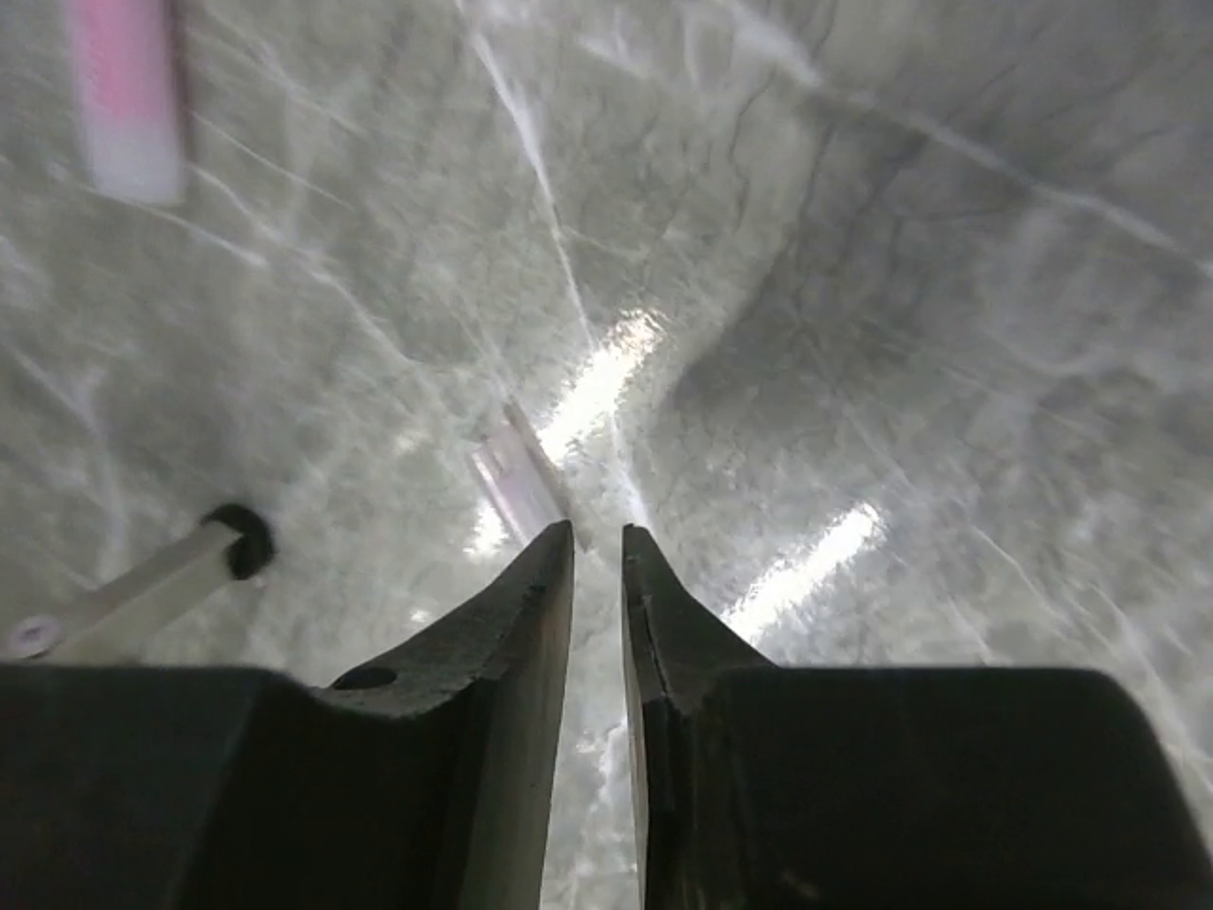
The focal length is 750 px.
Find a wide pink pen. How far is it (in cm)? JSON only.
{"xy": [120, 36], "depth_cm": 16.6}
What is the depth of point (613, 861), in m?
0.239
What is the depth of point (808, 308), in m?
0.158
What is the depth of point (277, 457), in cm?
21.3
